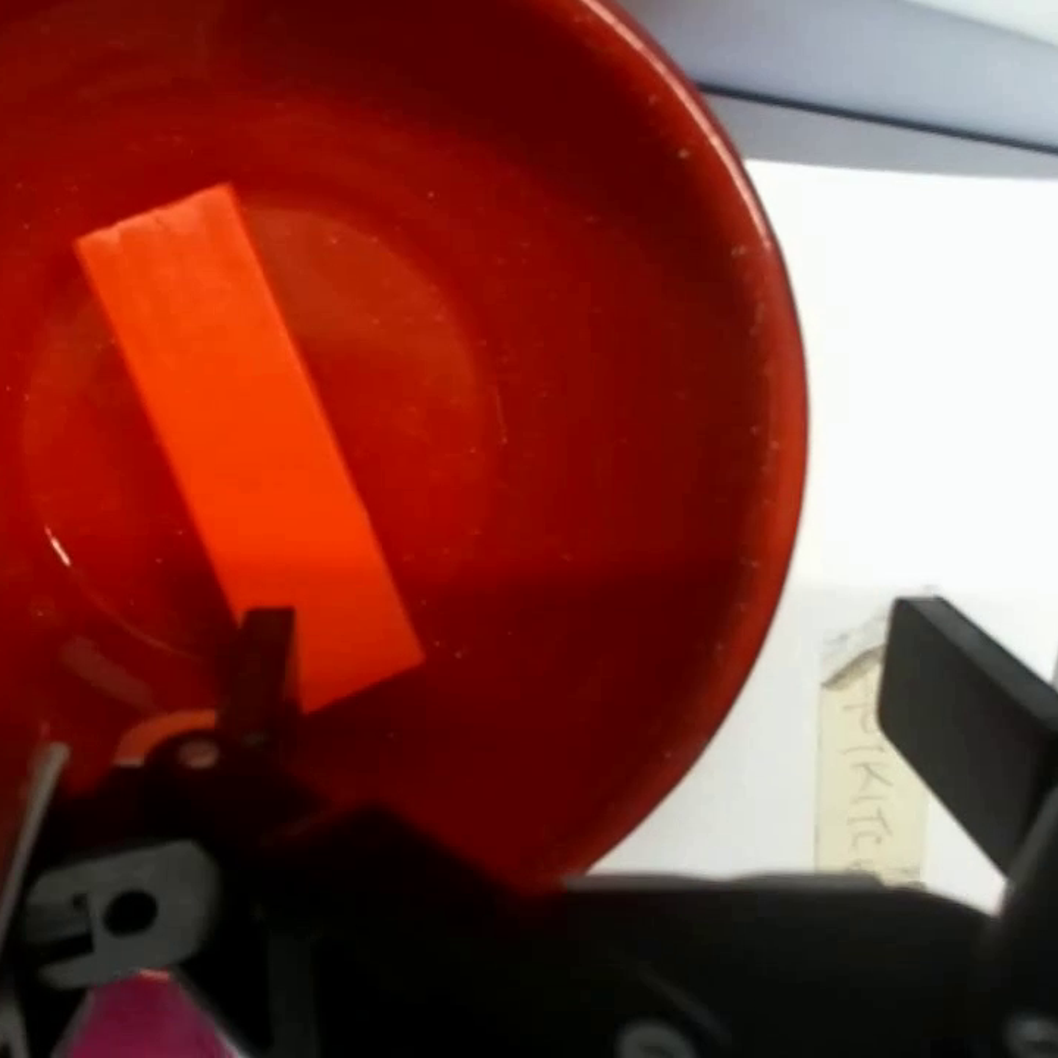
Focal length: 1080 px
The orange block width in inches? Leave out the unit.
1.1
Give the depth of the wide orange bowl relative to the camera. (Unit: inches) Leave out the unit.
6.9
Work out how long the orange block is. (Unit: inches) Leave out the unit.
3.5
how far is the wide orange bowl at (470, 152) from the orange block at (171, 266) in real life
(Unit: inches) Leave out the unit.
2.1
